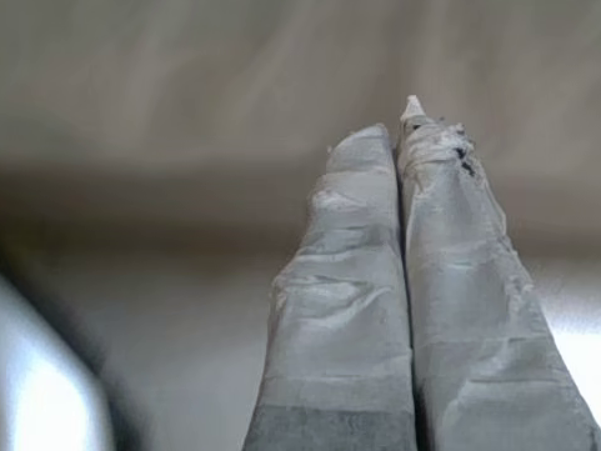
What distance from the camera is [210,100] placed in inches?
12.86

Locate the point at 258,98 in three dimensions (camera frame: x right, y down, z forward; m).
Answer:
(-0.017, -0.052, 0.324)

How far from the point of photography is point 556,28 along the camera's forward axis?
29.3 cm

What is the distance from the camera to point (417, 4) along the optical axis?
0.28 meters

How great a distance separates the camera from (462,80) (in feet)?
1.03

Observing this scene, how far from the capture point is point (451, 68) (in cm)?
30.9

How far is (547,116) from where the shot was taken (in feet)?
1.11

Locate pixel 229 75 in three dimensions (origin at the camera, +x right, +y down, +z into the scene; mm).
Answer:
(-27, -58, 311)

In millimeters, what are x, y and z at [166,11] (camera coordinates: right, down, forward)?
(-48, -77, 286)

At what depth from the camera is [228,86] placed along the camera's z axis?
317mm

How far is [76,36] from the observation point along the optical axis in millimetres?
297

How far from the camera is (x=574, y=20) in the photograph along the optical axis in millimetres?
290
